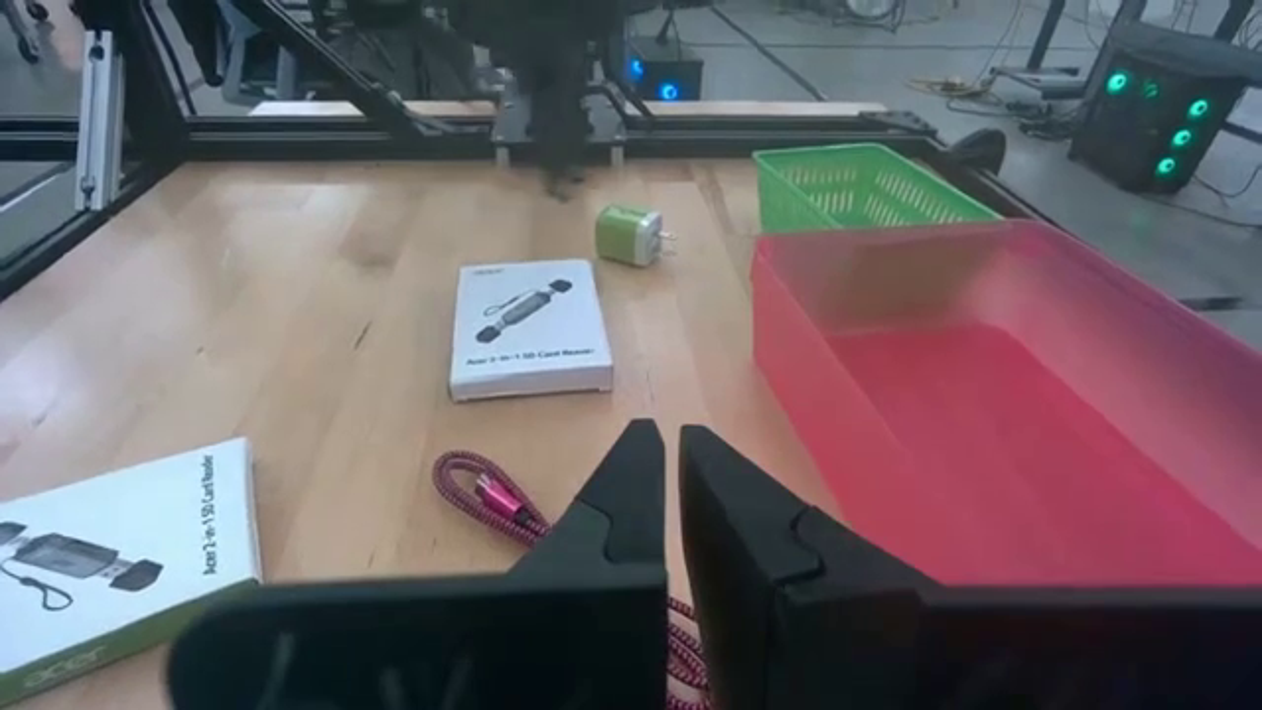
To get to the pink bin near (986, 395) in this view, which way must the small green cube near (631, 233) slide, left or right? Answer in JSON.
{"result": "right"}

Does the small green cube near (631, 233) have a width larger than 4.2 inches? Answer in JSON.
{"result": false}

